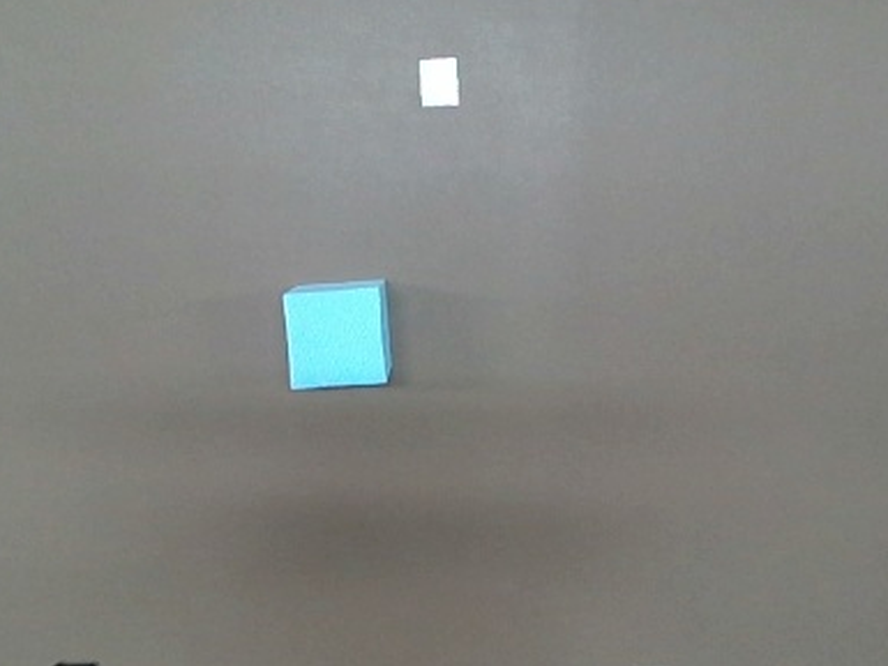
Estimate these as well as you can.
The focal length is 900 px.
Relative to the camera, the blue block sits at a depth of 0.547 m.
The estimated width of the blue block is 0.062 m.
